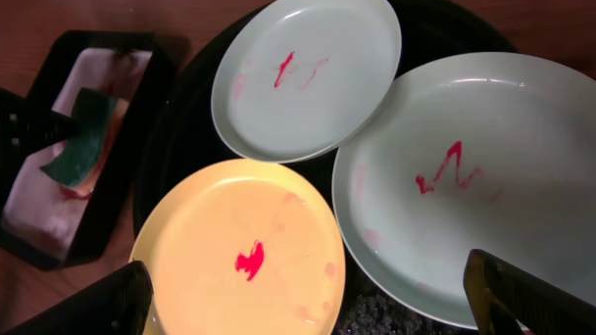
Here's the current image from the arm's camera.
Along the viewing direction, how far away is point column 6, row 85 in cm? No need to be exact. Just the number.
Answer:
50
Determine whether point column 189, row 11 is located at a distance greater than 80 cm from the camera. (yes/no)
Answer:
no
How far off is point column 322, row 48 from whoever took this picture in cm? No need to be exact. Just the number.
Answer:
29
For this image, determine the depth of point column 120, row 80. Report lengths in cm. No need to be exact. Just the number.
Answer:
39
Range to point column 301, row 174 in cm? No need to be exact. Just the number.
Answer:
28
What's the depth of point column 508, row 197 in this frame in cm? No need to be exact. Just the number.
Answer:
21
